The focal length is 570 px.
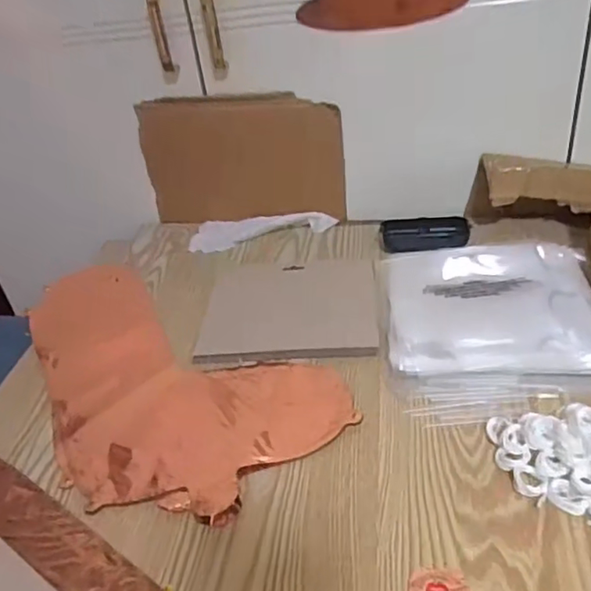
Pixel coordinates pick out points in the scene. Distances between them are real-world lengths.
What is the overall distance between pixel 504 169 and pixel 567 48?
0.507 feet

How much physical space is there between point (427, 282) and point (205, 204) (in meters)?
0.376

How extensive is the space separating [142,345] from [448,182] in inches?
18.29

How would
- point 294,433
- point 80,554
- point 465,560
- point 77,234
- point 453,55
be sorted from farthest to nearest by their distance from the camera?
1. point 77,234
2. point 453,55
3. point 294,433
4. point 80,554
5. point 465,560

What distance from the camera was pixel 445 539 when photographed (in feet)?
1.356

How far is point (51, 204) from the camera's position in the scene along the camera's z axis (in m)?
1.022

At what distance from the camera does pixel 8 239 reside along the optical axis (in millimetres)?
1028

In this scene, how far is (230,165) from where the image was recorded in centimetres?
81.6

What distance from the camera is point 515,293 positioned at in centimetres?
62.5

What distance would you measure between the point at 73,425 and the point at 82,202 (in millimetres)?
582

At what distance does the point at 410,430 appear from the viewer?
1.646ft

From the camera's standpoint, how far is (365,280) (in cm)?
68.1

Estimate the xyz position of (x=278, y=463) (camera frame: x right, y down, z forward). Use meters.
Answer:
(-0.014, 0.142, 0.484)

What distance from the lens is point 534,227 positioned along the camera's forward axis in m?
0.752

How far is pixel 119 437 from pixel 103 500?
0.069 meters

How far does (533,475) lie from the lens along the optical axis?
440 millimetres

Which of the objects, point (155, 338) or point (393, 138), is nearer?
point (155, 338)

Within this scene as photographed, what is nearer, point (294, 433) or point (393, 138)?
point (294, 433)

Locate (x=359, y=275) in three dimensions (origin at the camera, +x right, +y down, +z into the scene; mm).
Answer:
(78, -24, 693)

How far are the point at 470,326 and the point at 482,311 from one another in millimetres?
29

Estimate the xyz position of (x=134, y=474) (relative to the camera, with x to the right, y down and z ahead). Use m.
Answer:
(-0.138, 0.153, 0.490)

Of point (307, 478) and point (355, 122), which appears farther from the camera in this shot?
point (355, 122)

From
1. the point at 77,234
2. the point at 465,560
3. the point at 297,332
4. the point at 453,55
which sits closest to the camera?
the point at 465,560
